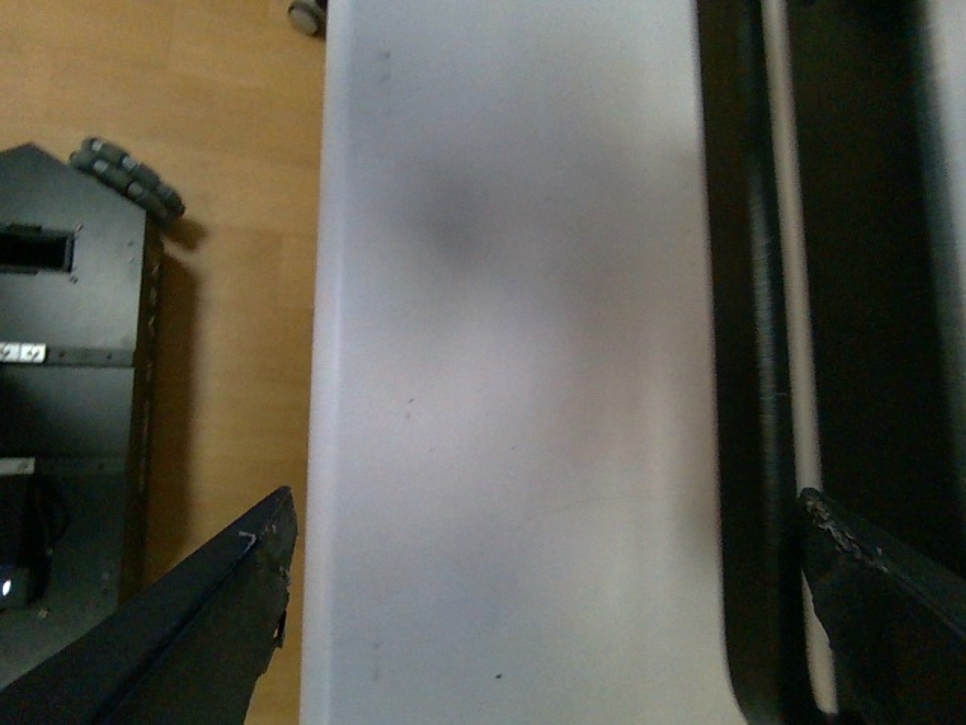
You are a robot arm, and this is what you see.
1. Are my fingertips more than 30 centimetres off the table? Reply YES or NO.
NO
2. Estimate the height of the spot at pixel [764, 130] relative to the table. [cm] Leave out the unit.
16.3
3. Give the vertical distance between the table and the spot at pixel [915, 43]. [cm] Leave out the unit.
17.2
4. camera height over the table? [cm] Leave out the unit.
23.9
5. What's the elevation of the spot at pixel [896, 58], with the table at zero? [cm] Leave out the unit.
17.0
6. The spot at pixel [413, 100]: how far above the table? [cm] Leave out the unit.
0.0
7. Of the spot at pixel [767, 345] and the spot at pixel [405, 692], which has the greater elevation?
spot at pixel [767, 345]
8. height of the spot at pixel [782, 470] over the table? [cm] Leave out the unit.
16.1
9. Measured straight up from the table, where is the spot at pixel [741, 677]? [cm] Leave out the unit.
15.0
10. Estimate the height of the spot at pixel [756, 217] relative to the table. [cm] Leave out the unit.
16.3
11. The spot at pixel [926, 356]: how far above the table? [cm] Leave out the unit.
17.0
